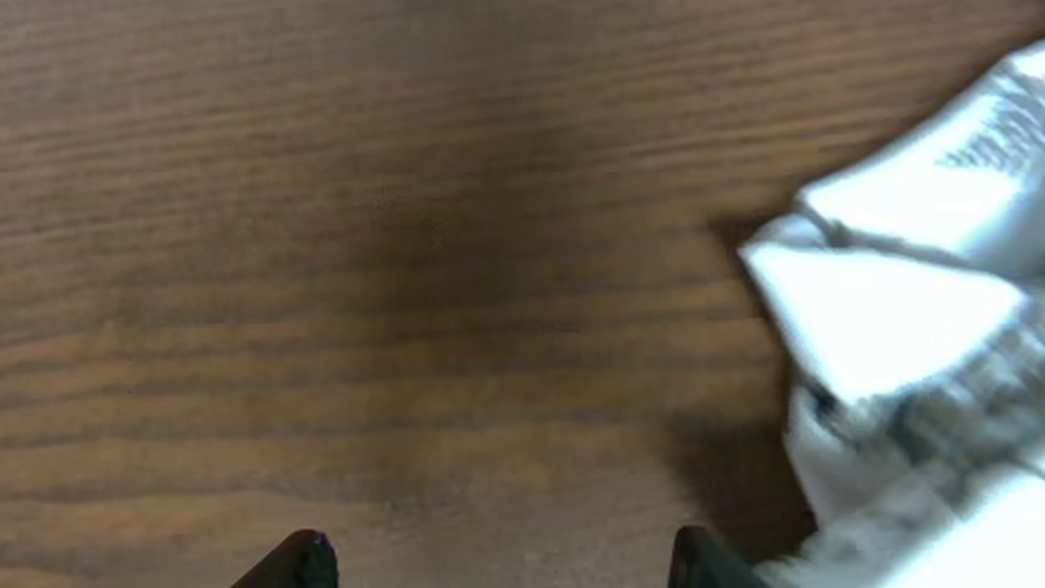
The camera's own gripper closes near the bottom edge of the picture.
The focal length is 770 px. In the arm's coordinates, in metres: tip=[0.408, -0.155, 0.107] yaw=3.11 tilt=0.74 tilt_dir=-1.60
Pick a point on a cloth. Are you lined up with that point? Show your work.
Cloth: pixel (989, 272)
Going straight down, the gripper lands at: (479, 543)
Error right in the picture ≈ 0.143 m
Error up in the picture ≈ 0.073 m
Picture right, in the arm's axes = (cos(yaw), sin(yaw)) = (cos(3.11), sin(3.11)) = (-1.000, 0.032)
Picture up, in the arm's axes = (-sin(yaw), cos(yaw)) = (-0.032, -1.000)
Move = error right * picture right + error up * picture up = 0.143 * (-1.000, 0.032) + 0.073 * (-0.032, -1.000) = (-0.145, -0.068) m
Goal = tip + move = (0.408, -0.155) + (-0.145, -0.068) = (0.263, -0.223) m
Distance to move = sqrt((-0.145)^2 + (-0.068)^2) = 0.160 m
Lined up (within 0.02 m)? 0.160 >= 0.02, so no
